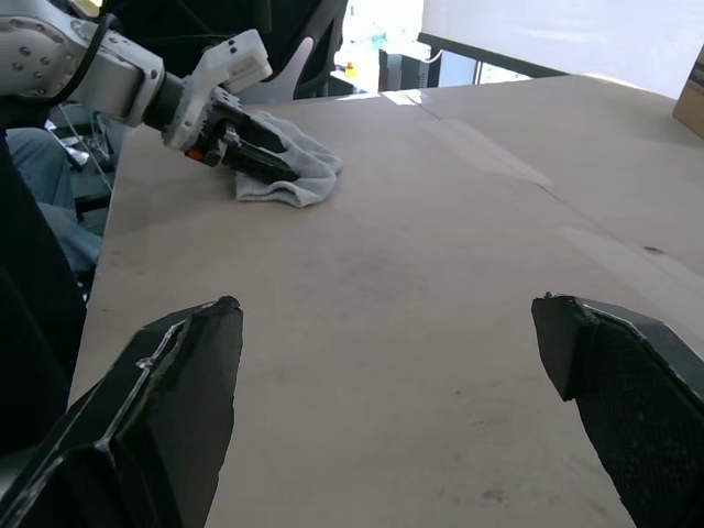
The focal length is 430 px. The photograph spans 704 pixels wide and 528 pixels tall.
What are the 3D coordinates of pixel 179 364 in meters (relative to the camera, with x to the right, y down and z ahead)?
(-0.028, 0.016, 0.068)

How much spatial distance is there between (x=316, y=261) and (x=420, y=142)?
10.49 inches

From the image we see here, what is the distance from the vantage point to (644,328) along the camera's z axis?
7.4 centimetres

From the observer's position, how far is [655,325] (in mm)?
75

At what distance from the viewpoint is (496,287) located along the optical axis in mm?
298

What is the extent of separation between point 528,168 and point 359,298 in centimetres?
28.2

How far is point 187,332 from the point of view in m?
0.076

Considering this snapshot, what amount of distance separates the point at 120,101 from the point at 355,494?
0.338m

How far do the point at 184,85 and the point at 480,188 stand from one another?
28.8cm

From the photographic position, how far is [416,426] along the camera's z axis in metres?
0.211

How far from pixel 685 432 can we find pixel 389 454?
15.6 cm

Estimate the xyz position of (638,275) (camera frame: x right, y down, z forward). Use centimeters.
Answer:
(20.7, 1.0, 31.0)

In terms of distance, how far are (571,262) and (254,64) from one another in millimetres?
303

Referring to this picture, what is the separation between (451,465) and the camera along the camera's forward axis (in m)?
0.195

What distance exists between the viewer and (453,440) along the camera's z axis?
8.07 inches

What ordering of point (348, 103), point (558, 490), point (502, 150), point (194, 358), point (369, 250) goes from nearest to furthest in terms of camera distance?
point (194, 358), point (558, 490), point (369, 250), point (502, 150), point (348, 103)

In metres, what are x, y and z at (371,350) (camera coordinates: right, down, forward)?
(0.011, 0.052, 0.252)

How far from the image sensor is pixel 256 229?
14.33 inches

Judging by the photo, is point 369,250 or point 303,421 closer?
point 303,421

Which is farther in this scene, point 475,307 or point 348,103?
point 348,103

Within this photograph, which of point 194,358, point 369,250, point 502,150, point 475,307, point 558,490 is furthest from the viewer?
point 502,150

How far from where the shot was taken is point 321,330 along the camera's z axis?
0.874 feet

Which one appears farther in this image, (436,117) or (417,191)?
(436,117)
